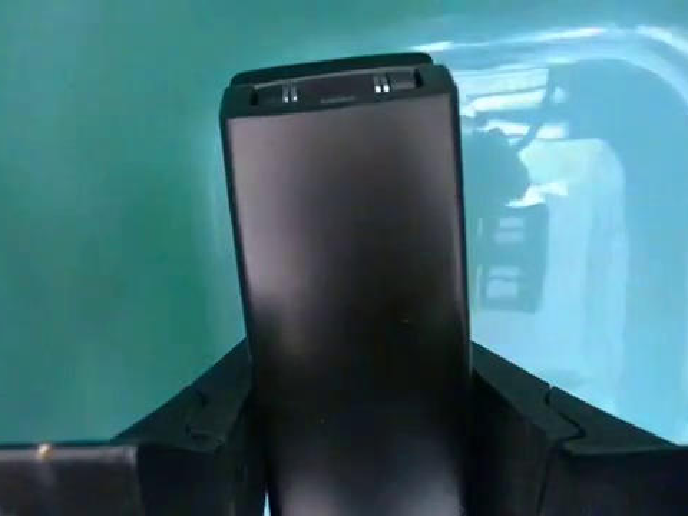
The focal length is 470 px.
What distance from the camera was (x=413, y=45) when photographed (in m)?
0.129

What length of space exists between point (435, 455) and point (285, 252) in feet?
0.131

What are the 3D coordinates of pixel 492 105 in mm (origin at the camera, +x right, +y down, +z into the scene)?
(40, -42, 130)

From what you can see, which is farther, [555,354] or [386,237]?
[555,354]

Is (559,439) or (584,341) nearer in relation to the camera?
(559,439)

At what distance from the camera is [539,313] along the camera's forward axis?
14.4 centimetres

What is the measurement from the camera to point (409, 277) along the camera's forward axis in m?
0.069

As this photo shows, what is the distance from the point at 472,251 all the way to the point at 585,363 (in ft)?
0.162

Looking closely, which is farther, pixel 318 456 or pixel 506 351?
pixel 506 351

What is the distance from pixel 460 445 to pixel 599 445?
0.022m

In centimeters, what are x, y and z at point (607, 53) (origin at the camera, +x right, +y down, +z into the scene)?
(6.8, -5.3, 12.5)

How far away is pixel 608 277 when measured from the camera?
0.457 feet

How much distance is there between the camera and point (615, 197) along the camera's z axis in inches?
5.28

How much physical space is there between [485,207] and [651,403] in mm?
80

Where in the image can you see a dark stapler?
(340, 287)

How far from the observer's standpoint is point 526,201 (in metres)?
0.136

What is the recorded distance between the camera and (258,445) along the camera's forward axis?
0.248 ft

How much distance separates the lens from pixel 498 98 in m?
0.129
